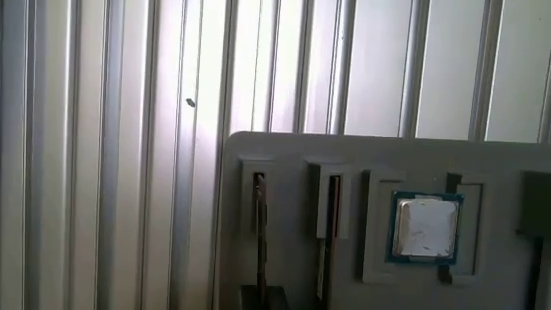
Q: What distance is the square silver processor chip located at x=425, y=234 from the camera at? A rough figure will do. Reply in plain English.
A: The range from the camera to the square silver processor chip located at x=425, y=234 is 20 cm.
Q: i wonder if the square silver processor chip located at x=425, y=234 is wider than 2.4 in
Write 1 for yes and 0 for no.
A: 0
